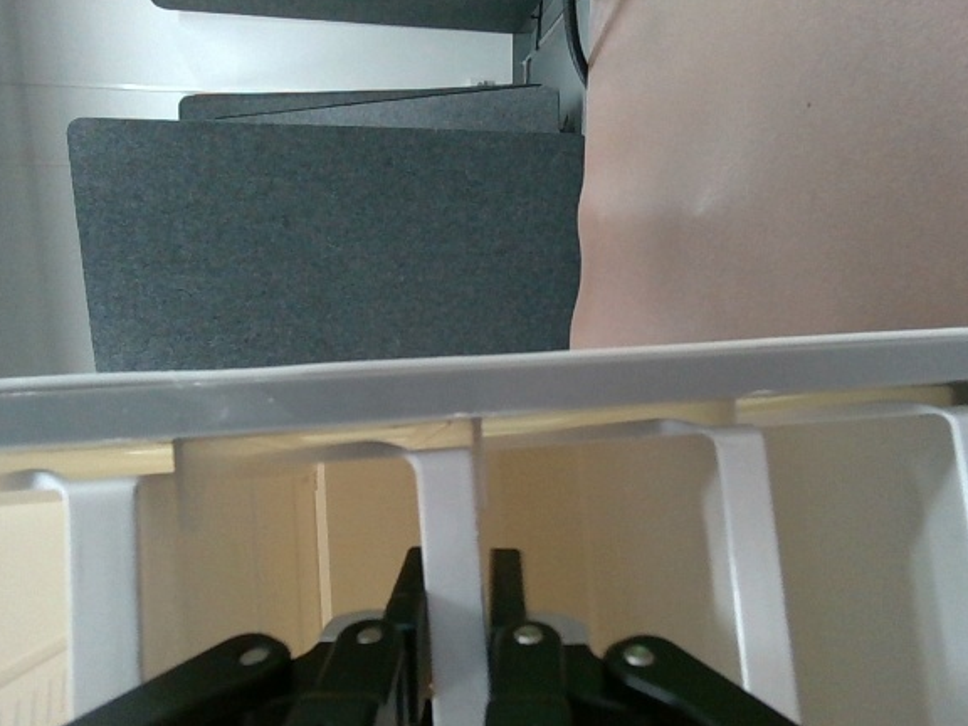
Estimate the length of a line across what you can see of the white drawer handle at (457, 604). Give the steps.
Actual span ≈ 1.2 cm
Opposite edges: (428, 607), (485, 602)
Span in the image = √((485 − 428)² + (607 − 602)²) = 57 px
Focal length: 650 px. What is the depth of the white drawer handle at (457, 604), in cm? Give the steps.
Depth = focal length × actual span ÷ span in the image = 650 × 1.2 ÷ 57 = 13.7 cm
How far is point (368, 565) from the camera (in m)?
0.267
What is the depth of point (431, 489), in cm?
14.2
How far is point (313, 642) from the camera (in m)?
0.247
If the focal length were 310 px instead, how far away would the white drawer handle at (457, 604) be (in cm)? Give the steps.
Depth = focal length × actual span ÷ span in the image = 310 × 1.2 ÷ 57 = 6.5 cm
